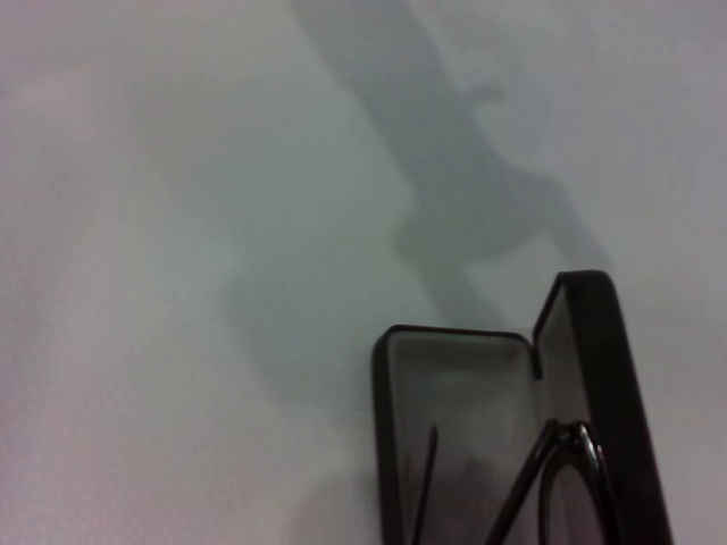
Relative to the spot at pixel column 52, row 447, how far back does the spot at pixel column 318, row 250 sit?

5.9 centimetres.

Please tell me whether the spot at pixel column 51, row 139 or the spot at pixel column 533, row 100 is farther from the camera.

The spot at pixel column 533, row 100.

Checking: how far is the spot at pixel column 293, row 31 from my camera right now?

30.2 centimetres.

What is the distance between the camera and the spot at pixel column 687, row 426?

30.0 centimetres.

